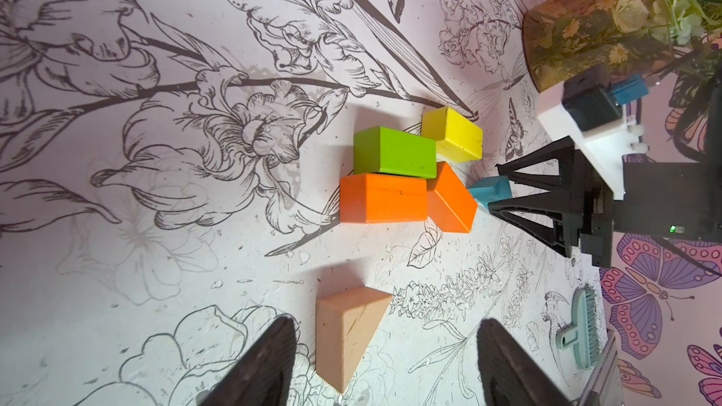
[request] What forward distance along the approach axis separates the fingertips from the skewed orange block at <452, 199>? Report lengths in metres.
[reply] 0.146 metres
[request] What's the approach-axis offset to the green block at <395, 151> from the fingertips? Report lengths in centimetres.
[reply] 12.6 centimetres
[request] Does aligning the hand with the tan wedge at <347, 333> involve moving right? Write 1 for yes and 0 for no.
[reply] 0
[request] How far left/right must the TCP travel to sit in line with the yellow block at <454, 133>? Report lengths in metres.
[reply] right: 0.057 metres
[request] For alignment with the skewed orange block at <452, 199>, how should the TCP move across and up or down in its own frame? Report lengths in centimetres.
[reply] right: 5.2 centimetres, then down: 4.3 centimetres
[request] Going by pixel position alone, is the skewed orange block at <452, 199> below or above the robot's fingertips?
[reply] above
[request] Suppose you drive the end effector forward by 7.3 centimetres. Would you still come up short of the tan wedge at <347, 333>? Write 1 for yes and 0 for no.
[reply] 0
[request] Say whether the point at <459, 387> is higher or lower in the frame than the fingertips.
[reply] lower
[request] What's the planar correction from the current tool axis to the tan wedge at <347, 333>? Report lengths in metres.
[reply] left: 0.024 metres, then down: 0.064 metres
